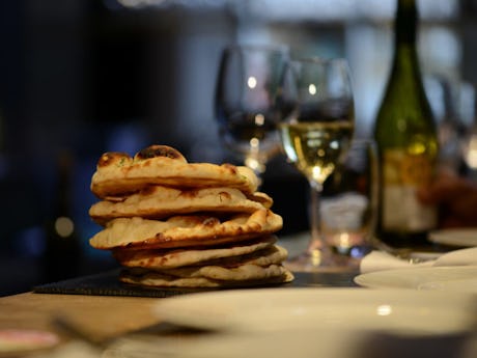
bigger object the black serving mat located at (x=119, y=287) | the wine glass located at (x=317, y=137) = black serving mat
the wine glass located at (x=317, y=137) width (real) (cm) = 7.3
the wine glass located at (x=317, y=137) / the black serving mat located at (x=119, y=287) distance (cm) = 41.7
